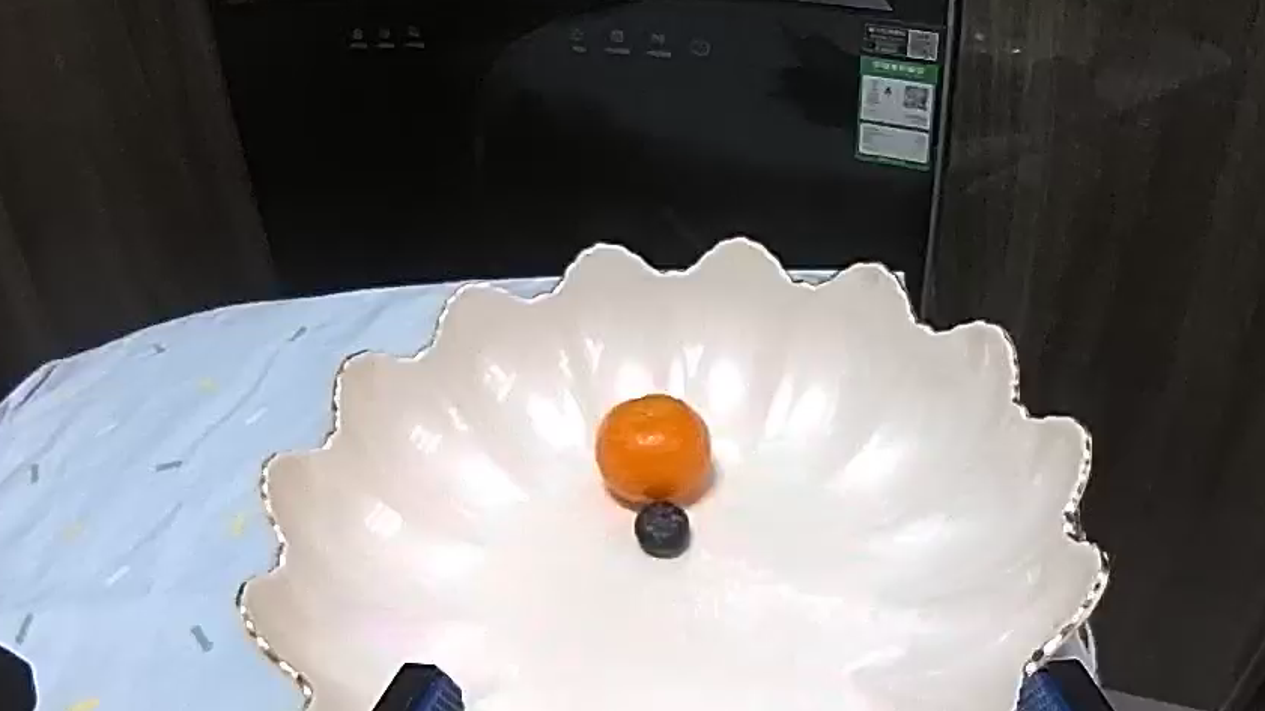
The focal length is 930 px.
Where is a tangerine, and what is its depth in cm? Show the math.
Pixel: (653, 439)
Opposite edges: (596, 452), (709, 445)
Size in the image = sqrt((709 - 596)^2 + (452 - 445)^2) = 113 px
Physical size ≈ 4.4 cm
Depth = focal length * physical size / size in the image = 930 * 4.4 / 113 = 36.2 cm
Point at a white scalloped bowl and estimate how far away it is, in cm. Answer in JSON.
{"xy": [728, 704], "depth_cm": 30.0}
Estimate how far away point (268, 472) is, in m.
0.298
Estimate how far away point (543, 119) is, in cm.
59.2
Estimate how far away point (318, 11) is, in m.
0.592
